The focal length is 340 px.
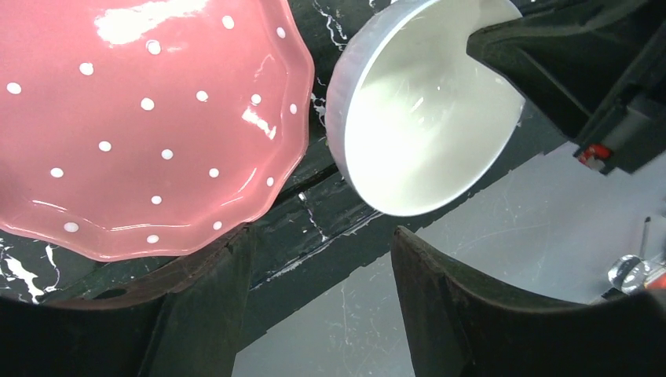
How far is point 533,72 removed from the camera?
17.1 cm

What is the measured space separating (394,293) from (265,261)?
17.2cm

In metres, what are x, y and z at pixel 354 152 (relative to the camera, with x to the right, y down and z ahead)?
(0.015, -0.022, 0.191)

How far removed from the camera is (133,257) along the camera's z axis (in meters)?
0.21

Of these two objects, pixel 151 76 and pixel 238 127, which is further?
pixel 238 127

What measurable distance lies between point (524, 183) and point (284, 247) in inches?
12.10

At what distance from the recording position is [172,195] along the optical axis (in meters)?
0.22

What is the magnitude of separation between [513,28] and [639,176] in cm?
52.3

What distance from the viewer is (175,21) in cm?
18.7

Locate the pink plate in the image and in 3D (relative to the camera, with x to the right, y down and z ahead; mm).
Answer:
(149, 118), at (-104, -43, 198)

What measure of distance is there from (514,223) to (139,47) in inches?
17.75

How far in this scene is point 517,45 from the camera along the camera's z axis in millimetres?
167

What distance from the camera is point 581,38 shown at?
0.14 meters

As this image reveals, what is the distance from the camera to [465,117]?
0.21 metres

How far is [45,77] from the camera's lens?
173mm

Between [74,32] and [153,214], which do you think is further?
[153,214]

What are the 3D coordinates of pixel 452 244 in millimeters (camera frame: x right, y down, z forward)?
(154, 65, 414)

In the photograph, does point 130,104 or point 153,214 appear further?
point 153,214
